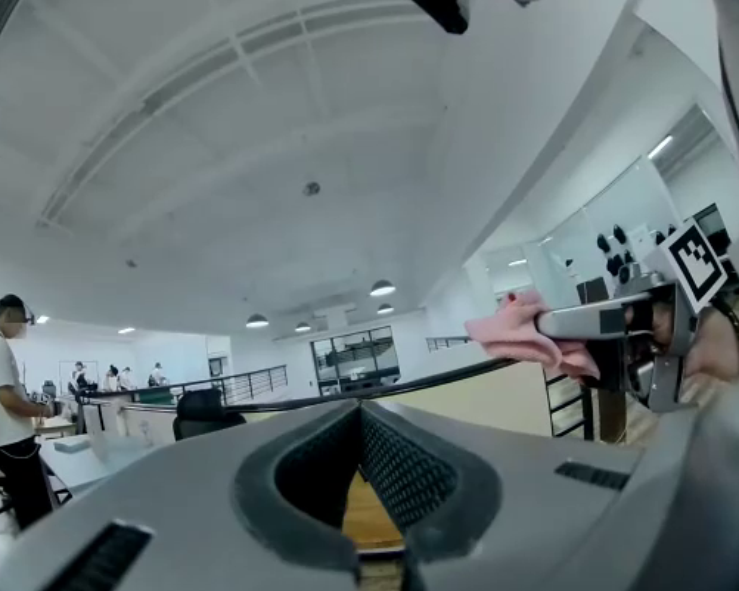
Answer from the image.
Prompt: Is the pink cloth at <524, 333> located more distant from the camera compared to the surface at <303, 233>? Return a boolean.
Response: False

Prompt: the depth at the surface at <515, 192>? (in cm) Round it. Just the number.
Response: 179

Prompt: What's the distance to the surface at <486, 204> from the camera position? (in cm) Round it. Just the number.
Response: 232

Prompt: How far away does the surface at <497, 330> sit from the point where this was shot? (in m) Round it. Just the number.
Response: 0.18

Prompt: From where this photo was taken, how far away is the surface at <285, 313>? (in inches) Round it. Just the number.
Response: 243

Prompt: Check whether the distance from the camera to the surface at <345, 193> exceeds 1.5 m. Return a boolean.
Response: True

